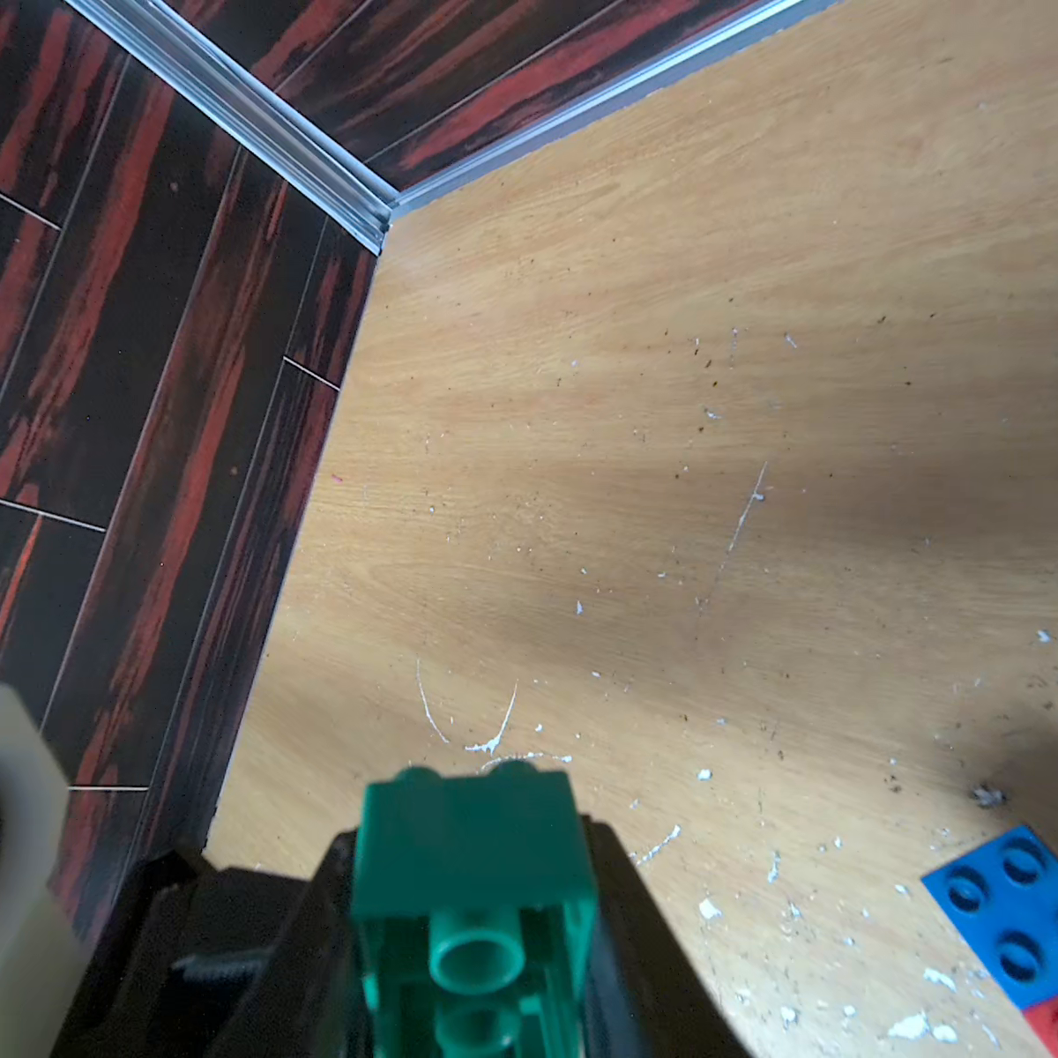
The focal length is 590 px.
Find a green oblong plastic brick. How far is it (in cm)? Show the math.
Position in the image: (474, 879)
Endpoints: (351, 909), (596, 909)
Size in pixels = 596 - 351 = 245 px
True size ~ 3.1 cm
Depth = focal length * true size / size in pixels = 590 * 3.1 / 245 = 7.5 cm
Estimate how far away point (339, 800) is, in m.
0.450
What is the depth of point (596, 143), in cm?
45.9
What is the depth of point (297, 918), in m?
0.073
